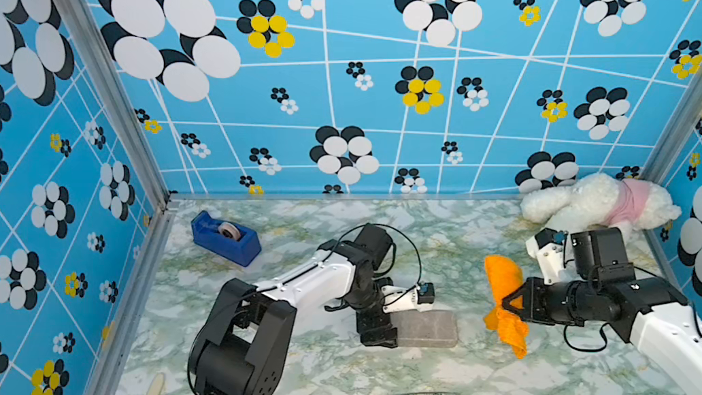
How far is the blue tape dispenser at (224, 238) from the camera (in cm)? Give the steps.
True size ≈ 16.6 cm
Opposite edges: (191, 221), (258, 255)
Apparent size = sqrt((258 - 191)^2 + (255 - 221)^2) = 75 px
Focal length ≈ 500 px
Distance = focal length * true size / apparent size = 500 * 16.6 / 75 = 110.7 cm
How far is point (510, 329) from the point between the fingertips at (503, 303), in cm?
4.5
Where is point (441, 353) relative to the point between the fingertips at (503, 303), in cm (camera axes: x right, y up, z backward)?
-8.7, -11.1, -12.5
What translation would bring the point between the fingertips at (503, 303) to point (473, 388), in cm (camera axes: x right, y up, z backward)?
-3.3, -16.7, -8.2
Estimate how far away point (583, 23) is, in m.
0.939
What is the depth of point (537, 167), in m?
1.207
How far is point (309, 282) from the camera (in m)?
0.649
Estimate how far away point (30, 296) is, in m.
0.810
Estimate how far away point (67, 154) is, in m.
0.905
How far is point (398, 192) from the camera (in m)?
1.269
